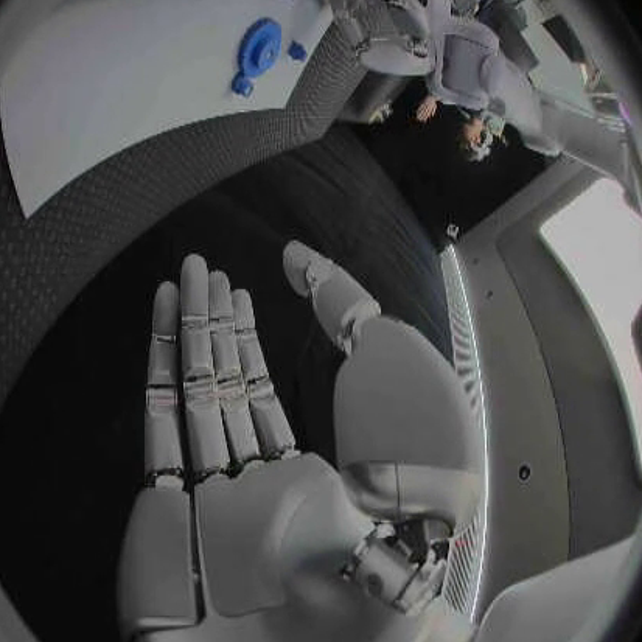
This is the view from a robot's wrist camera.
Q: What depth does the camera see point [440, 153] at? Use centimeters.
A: About 223.1 centimeters from the camera.
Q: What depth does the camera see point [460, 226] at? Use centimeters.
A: About 259.8 centimeters from the camera.
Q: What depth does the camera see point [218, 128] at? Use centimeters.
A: About 20.9 centimeters from the camera.
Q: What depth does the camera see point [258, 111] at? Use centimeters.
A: About 25.8 centimeters from the camera.
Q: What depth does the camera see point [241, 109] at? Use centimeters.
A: About 21.9 centimeters from the camera.
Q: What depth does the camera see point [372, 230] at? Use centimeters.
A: About 156.3 centimeters from the camera.
